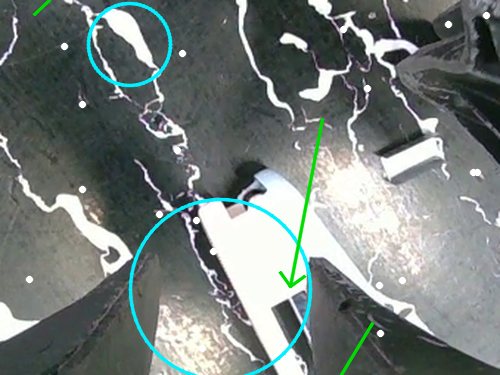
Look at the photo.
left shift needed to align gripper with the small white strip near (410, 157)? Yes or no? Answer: No
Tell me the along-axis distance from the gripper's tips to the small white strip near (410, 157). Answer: About 3 inches
